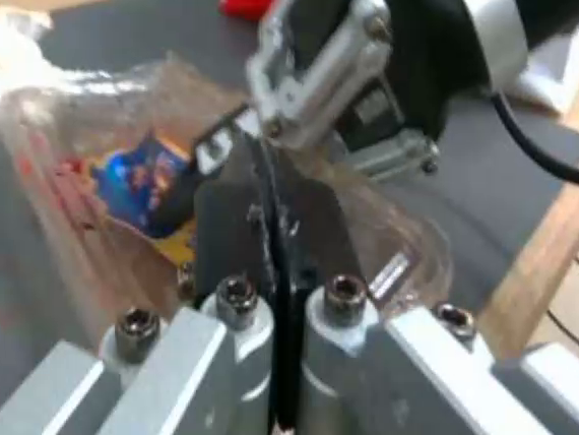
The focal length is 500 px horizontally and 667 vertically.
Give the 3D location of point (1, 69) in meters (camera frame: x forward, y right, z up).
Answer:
(0.260, -0.166, 0.064)

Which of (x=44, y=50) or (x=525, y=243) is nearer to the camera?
(x=525, y=243)

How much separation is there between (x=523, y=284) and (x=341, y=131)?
0.111 m

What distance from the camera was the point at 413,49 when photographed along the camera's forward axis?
0.163m

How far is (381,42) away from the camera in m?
0.142

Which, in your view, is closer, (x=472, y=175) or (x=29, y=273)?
(x=29, y=273)

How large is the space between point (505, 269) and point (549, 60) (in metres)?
0.166

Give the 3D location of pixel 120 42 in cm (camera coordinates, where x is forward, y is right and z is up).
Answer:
(37.5, -13.5, 10.5)

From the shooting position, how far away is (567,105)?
0.367 meters

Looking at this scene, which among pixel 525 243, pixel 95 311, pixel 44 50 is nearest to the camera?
pixel 95 311

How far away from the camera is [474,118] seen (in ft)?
1.146

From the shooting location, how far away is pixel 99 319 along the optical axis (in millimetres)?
183

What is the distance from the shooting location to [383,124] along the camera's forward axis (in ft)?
0.592

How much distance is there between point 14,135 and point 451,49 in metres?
0.199

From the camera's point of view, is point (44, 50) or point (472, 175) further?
point (44, 50)

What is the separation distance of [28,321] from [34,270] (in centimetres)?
2.4

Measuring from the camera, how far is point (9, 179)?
0.228m

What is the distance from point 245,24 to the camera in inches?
17.27

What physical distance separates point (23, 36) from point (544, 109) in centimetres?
35.3

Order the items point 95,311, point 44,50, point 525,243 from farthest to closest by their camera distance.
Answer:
point 44,50, point 525,243, point 95,311

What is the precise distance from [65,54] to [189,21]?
0.397 ft

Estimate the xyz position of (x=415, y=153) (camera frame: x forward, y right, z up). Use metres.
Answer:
(0.189, 0.045, 0.018)

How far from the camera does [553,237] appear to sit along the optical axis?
0.265m
